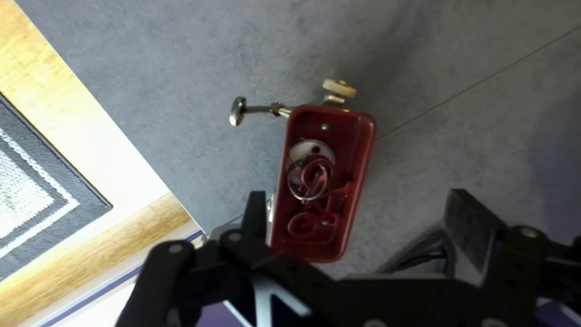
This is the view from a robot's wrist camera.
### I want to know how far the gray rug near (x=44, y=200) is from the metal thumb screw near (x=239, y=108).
Approx. 114.0 centimetres.

